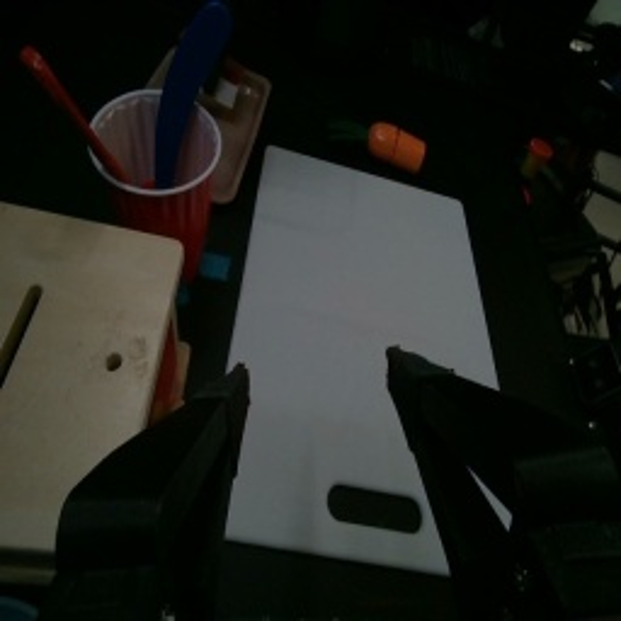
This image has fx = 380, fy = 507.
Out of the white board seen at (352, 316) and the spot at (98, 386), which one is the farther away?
white board seen at (352, 316)
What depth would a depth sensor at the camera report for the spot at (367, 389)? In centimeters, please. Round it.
36
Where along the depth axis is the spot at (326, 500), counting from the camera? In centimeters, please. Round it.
30
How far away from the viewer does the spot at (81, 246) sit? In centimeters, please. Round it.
23
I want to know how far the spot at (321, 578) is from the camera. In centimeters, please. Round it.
28
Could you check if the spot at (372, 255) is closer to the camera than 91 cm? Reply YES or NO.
YES
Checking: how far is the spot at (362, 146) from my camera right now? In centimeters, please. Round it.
52
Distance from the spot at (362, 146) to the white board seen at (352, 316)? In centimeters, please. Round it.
22
